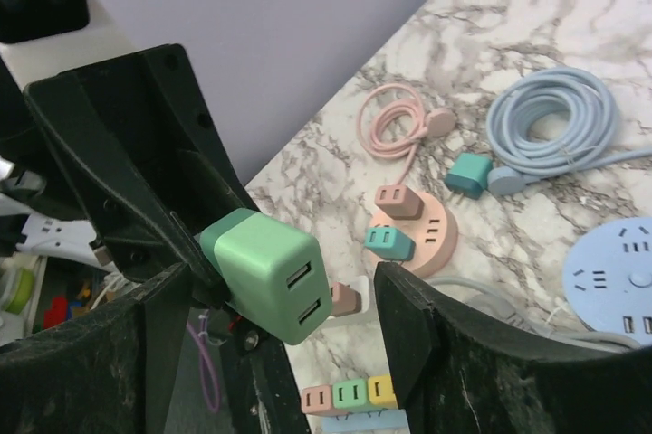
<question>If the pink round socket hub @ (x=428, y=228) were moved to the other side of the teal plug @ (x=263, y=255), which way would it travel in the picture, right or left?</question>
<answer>left</answer>
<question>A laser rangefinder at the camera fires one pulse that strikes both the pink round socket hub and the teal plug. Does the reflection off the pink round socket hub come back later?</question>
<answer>yes</answer>
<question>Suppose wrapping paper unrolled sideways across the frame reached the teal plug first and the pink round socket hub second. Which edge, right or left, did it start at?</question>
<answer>left</answer>
